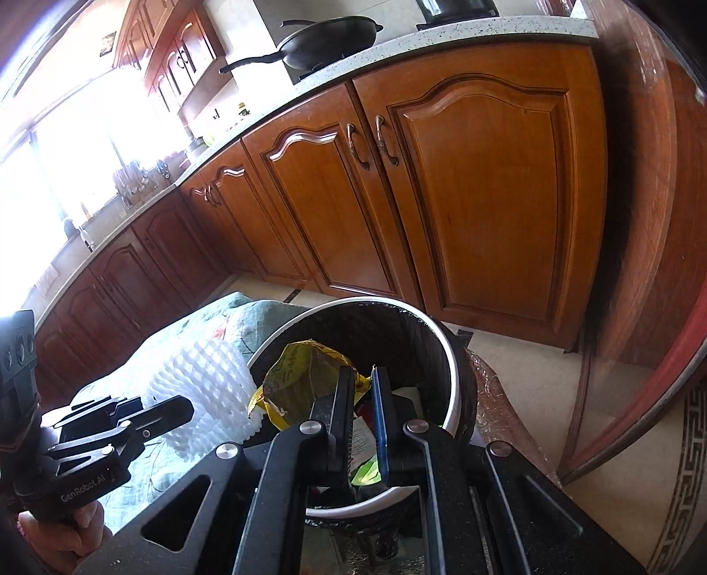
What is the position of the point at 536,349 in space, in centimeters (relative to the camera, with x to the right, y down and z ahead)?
(47.1, 12.2, 60.6)

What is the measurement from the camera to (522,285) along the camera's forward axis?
0.507m

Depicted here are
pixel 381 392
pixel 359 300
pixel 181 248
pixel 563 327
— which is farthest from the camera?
pixel 181 248

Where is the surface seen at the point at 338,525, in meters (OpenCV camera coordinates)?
(-0.013, 0.144, 0.132)

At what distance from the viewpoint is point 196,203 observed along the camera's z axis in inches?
44.85

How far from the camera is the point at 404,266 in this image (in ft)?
2.233

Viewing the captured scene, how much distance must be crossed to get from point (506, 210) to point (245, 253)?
3.663ft

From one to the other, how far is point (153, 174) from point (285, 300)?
4.337 ft

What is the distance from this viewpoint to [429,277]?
0.658 metres

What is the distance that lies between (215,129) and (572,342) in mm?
1770

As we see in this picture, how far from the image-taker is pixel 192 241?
4.307 feet

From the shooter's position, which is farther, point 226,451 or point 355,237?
point 355,237

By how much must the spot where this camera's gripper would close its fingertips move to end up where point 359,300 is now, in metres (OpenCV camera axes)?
(-0.001, -0.039, 0.125)

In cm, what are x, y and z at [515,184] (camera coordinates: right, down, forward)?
(26.3, -20.0, 37.2)

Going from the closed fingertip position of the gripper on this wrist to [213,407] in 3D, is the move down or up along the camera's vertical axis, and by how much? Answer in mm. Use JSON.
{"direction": "down", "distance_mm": 50}

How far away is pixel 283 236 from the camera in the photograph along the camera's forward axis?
90.6cm

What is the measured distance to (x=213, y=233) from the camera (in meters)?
1.267

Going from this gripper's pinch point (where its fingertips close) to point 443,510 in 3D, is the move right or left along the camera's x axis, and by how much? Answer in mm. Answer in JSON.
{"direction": "right", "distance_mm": 18}

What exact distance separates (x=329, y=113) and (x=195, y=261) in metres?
1.271

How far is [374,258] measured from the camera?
72.9 centimetres

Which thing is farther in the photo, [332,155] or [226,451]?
[332,155]

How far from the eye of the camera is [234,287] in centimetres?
140.6

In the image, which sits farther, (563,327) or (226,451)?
(563,327)

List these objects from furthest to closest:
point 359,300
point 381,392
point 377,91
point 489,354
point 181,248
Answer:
1. point 181,248
2. point 489,354
3. point 377,91
4. point 359,300
5. point 381,392

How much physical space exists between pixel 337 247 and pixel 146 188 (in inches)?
58.67

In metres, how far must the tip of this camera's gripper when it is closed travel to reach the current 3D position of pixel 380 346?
0.151

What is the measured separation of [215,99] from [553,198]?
1905 mm
